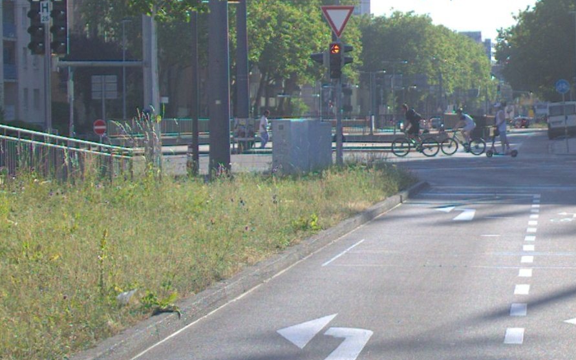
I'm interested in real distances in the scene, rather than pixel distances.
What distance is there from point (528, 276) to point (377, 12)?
30897 mm

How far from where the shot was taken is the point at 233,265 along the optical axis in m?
18.8

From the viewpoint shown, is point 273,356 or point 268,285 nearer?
point 273,356

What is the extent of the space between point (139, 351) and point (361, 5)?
38.2 metres

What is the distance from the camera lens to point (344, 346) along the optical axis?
1452 cm

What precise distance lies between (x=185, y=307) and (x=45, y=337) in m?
2.80

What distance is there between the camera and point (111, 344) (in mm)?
13524

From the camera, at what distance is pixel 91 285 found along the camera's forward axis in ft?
54.6

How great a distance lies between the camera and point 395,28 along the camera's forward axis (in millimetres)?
50840

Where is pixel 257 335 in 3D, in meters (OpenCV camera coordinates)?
(-0.21, 1.05, 15.06)

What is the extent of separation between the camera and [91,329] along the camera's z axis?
524 inches

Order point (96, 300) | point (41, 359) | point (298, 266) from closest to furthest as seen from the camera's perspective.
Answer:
point (41, 359), point (96, 300), point (298, 266)

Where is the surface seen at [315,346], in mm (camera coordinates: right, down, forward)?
(176, 1077, 14502)

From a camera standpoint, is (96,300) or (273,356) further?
(96,300)

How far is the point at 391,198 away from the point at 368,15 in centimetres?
1725

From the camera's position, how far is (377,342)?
48.1 ft

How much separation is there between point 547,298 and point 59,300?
4.59m

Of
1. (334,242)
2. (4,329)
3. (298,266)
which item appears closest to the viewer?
(4,329)

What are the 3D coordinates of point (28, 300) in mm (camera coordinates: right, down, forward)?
(-1758, 816, 15155)

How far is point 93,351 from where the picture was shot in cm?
1303

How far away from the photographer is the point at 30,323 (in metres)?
14.1

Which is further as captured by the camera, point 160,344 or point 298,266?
point 298,266

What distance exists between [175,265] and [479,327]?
4.25 metres
